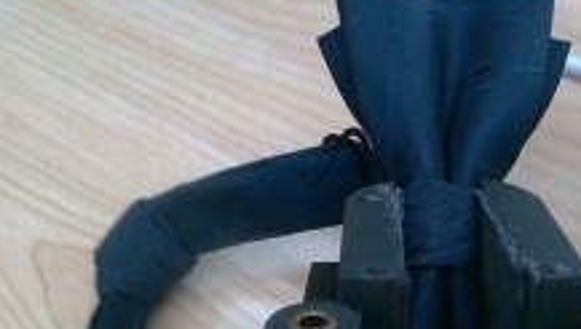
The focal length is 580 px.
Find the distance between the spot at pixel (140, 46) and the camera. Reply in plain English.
Its depth is about 0.230m.
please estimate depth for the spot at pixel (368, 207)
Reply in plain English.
0.092m from the camera.
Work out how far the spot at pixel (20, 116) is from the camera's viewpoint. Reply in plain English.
Roughly 0.215m.
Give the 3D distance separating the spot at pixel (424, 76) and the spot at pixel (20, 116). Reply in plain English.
0.158m
